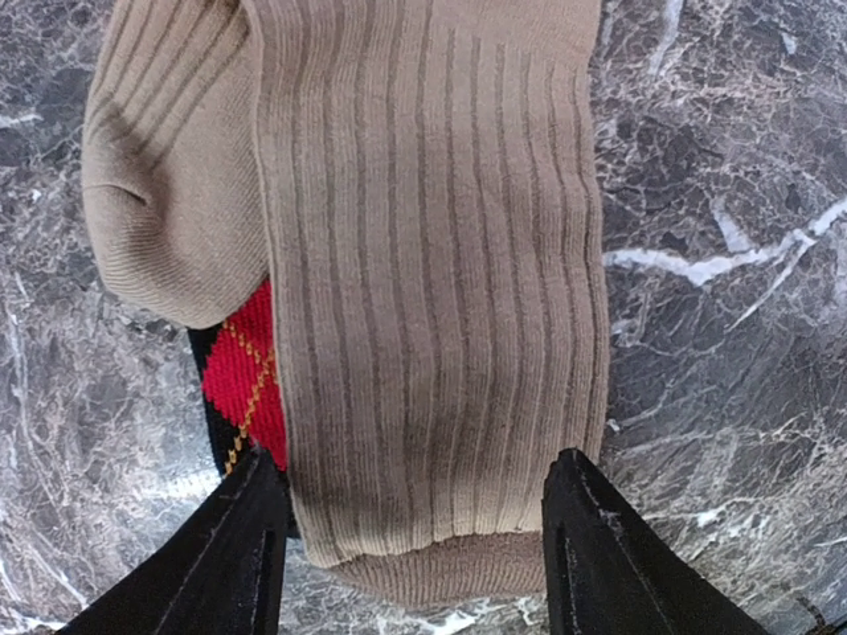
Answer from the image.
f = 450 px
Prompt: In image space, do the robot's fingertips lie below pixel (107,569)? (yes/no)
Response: No.

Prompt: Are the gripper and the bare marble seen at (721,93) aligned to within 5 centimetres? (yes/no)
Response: no

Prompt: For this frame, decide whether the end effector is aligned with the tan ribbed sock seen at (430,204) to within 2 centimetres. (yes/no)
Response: no

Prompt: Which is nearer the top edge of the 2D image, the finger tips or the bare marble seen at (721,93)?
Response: The bare marble seen at (721,93) is closer to the top edge than the finger tips.

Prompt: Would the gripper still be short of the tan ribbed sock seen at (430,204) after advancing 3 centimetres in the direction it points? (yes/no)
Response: yes

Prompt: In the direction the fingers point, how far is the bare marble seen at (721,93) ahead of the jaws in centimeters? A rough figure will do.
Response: Roughly 7 centimetres ahead of the tips.

